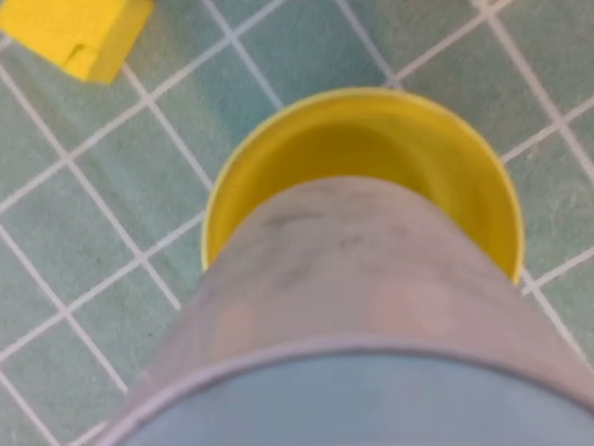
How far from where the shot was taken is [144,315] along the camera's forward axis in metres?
0.28

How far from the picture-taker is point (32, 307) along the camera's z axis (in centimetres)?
27.6

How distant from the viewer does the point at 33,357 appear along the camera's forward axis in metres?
0.28

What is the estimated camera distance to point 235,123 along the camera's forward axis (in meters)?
0.26

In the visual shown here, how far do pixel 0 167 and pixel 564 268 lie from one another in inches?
8.29

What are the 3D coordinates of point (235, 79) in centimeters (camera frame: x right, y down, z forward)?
(-2.2, -5.2, 25.9)

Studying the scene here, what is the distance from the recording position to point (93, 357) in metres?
0.28

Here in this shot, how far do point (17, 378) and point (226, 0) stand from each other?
167 mm

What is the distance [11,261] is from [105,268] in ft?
0.12

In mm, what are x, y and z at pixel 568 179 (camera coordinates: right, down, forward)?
(96, -15, 262)

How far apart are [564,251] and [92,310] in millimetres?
177

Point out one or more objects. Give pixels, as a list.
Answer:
- blue cup (370,351)

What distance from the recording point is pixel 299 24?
10.08 inches

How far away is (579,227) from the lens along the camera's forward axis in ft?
0.87

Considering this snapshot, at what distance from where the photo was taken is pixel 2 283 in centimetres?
27.5
